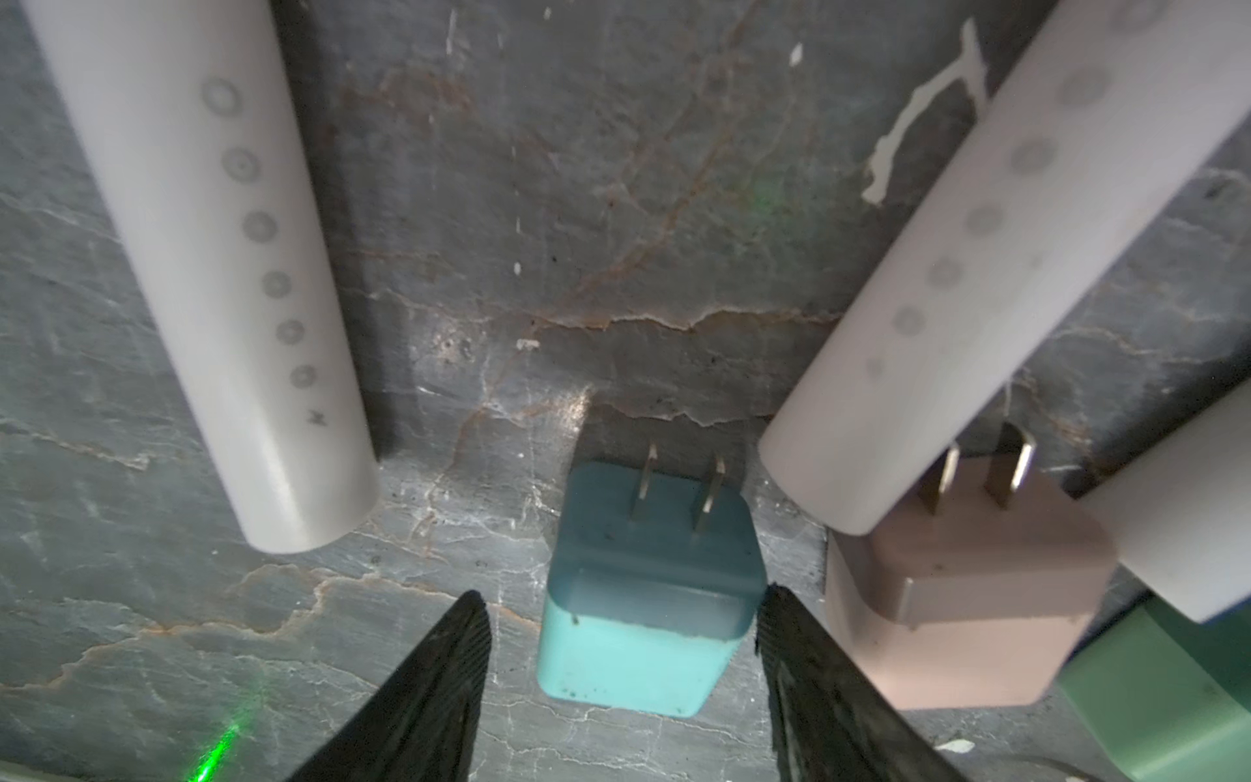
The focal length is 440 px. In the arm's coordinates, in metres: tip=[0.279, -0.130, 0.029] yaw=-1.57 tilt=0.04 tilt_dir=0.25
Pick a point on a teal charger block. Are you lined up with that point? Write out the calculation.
Teal charger block: pixel (653, 588)
Spot straight below the gripper: (624, 621)
Offset right in the picture ~ 0.005 m
Offset up in the picture ~ 0.019 m
Picture right, in the arm's axes = (cos(yaw), sin(yaw)) = (cos(-1.57), sin(-1.57)) = (0.001, -1.000)
Picture up, in the arm's axes = (-sin(yaw), cos(yaw)) = (1.000, 0.001)
Move = offset right * picture right + offset up * picture up = 0.005 * (0.001, -1.000) + 0.019 * (1.000, 0.001) = (0.019, -0.005) m
Goal = tip + move = (0.279, -0.130) + (0.019, -0.005) = (0.298, -0.135) m
Distance to move = sqrt(0.019**2 + (-0.005)**2) = 0.01965 m
Lined up (within 0.02 m)? 0.01965 < 0.02, so yes
